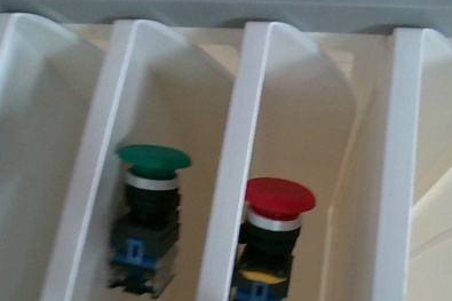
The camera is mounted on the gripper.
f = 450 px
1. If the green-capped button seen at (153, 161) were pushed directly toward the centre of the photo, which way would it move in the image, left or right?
right
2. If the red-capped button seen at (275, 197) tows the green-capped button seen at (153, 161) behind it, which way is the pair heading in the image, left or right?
right
